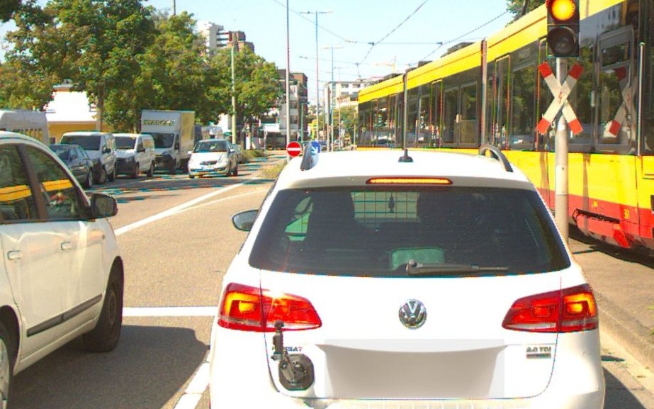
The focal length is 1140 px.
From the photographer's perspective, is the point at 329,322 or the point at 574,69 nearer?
the point at 329,322

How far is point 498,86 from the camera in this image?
2066cm

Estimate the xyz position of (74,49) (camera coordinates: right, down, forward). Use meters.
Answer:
(-10.19, -6.00, 46.58)

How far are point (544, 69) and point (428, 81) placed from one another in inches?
627

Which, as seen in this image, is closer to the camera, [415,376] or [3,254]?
[415,376]

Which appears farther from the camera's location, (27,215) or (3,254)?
(27,215)

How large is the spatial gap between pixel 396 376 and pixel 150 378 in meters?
3.40

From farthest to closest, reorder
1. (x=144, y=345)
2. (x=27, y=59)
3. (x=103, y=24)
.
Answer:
(x=103, y=24) → (x=27, y=59) → (x=144, y=345)

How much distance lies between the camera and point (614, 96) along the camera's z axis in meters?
12.7

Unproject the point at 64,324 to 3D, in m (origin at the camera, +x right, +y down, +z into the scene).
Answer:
(-1.56, 0.67, 6.93)

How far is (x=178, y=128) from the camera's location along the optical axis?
194 feet

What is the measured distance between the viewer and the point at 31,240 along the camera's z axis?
6.37 metres

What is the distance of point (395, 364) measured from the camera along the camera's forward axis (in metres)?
4.47

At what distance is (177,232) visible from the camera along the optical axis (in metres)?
19.1

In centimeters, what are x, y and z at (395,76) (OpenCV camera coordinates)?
(212, -375, 3511)

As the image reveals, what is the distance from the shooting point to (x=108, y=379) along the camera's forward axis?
7455 millimetres

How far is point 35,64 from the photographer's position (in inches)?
1837

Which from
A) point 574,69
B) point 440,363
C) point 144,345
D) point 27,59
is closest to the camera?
point 440,363

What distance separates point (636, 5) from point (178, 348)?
19.5 feet

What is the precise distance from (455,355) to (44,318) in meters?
2.96

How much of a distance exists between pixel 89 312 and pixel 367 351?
3.67 m

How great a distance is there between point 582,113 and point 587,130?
0.78ft

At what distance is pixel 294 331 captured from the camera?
4609 mm
